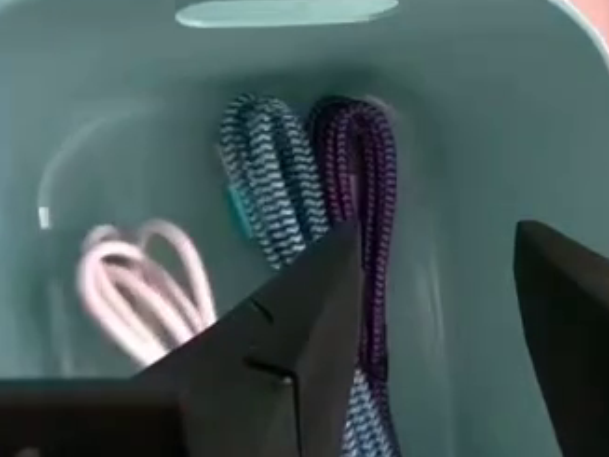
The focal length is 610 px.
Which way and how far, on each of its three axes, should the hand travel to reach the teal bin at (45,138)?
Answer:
99 millimeters to the left, 5 millimeters up and 48 millimeters forward
